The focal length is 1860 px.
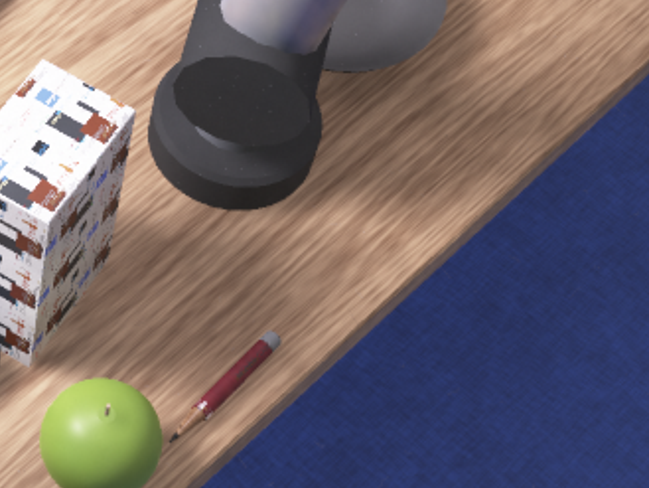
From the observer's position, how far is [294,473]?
5.917 ft

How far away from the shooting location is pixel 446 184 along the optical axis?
1.228 metres

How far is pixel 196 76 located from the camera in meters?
1.088

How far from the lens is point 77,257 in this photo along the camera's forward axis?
1.067 meters

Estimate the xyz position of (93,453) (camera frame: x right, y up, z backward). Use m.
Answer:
(-0.125, -0.114, -1.013)

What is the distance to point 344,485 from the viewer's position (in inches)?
71.16

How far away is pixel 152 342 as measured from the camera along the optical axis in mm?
1123

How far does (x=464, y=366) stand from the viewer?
1.904 meters

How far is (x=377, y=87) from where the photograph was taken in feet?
4.133

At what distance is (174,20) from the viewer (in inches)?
49.49
